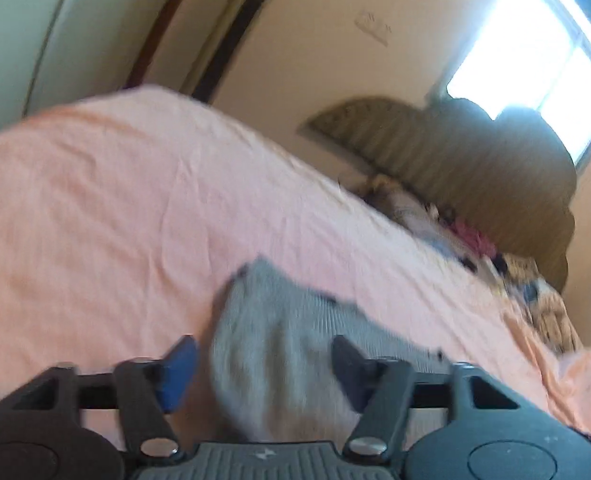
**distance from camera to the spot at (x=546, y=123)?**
142.5 cm

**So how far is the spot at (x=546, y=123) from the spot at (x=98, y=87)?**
202.8 cm

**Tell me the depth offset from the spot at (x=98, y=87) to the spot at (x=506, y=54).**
28.3 cm

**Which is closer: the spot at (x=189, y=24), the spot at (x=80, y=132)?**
the spot at (x=80, y=132)

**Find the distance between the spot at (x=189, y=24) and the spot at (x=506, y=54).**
144.6 cm

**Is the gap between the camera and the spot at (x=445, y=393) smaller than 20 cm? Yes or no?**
yes

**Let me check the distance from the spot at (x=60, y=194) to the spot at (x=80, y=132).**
13.5 cm

